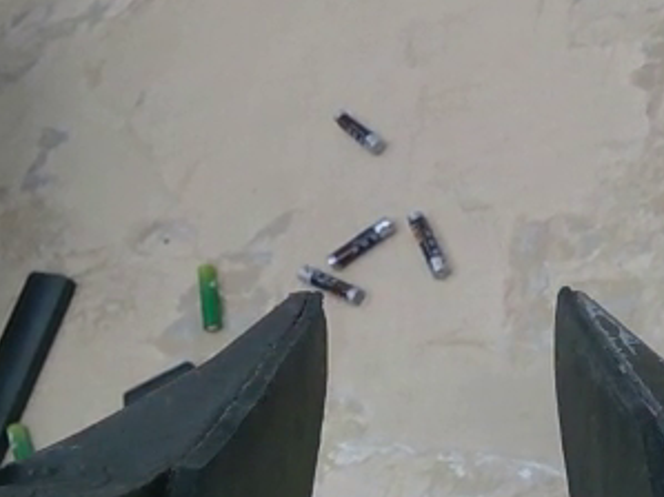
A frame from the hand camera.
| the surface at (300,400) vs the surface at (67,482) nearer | The surface at (67,482) |
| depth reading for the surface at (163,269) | 0.582 m |
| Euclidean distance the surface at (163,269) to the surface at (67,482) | 0.514 m |
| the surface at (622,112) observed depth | 0.467 m |
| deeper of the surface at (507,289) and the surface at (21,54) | The surface at (21,54) |
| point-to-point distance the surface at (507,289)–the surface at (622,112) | 0.119 m |
